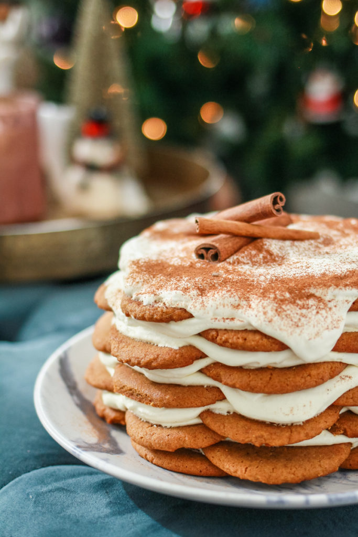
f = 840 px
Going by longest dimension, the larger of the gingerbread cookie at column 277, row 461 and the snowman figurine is the snowman figurine.
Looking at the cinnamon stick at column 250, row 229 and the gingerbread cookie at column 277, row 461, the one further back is the cinnamon stick.
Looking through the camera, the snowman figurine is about 80.9 cm away.
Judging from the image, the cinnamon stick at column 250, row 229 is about 6.9 cm long.
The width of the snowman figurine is 6.7 cm.
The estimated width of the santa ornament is 4.8 cm.
